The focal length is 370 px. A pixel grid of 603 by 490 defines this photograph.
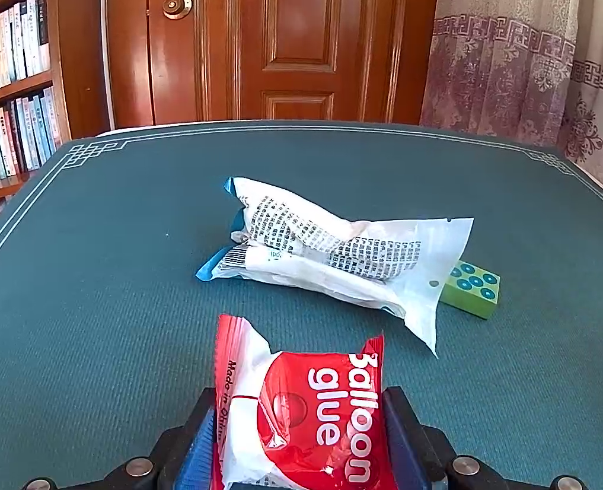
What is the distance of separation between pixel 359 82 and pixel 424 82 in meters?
0.187

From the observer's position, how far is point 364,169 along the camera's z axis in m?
0.350

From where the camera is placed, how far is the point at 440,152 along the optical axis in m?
0.413

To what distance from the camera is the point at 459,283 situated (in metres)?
0.198

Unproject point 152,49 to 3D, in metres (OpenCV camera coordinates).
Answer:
(-0.380, -0.520, 0.796)

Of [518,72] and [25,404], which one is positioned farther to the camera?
[518,72]

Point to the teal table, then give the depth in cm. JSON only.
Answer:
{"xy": [66, 334], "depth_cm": 17.2}

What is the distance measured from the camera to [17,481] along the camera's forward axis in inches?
3.92

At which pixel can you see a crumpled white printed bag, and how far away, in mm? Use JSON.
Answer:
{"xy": [339, 251], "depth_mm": 176}

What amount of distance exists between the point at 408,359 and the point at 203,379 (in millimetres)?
101

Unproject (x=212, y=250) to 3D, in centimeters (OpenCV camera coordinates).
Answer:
(-5.8, 0.3, 23.5)

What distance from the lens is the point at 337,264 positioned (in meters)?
0.179

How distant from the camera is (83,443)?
0.403 ft

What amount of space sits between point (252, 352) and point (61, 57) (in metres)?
0.814

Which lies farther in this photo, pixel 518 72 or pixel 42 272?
pixel 518 72

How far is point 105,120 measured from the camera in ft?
2.823

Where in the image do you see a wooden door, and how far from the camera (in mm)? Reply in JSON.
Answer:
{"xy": [292, 2], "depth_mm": 775}

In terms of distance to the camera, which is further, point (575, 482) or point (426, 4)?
point (426, 4)

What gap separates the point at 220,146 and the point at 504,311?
32.0cm

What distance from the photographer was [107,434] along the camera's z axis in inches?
5.05
